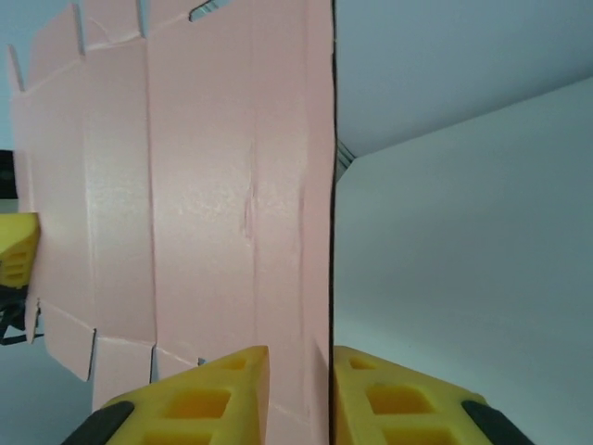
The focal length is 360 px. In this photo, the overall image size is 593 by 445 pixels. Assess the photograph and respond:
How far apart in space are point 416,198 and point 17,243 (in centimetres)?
49.6

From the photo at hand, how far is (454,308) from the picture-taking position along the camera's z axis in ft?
1.197

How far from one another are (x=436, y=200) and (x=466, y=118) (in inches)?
9.40

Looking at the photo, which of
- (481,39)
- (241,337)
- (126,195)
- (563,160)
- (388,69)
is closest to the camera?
(241,337)

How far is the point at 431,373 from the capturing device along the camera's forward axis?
334mm

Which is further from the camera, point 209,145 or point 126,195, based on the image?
point 126,195

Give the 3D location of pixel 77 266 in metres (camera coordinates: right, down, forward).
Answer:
(-0.139, 0.028, 0.226)

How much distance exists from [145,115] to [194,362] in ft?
0.390

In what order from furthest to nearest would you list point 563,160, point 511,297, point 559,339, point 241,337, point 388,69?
point 388,69 → point 563,160 → point 511,297 → point 559,339 → point 241,337

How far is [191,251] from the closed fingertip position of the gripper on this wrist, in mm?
86

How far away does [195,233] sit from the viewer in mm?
158

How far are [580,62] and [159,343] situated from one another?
605mm

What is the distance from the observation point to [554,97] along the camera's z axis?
471 millimetres

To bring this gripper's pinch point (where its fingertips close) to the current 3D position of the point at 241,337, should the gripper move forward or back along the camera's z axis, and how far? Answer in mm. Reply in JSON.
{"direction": "forward", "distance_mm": 50}

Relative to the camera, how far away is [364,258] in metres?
0.561

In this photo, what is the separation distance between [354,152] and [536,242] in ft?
2.094

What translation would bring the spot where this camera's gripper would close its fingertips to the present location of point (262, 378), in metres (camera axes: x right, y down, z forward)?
(-0.008, -0.003, -0.017)

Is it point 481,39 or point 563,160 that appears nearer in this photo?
point 563,160

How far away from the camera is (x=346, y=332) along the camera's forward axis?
469 millimetres

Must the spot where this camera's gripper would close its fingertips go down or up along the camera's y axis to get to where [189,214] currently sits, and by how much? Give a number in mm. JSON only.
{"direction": "up", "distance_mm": 39}

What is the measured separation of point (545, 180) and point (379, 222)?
0.839ft

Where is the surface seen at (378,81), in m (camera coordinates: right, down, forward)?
(0.160, -0.281, 0.720)

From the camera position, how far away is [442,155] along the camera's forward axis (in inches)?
23.38

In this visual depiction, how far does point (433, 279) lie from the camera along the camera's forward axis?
0.416 meters

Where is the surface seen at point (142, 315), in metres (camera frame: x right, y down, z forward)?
(-0.081, 0.049, 0.188)

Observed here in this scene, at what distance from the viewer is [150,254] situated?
180mm
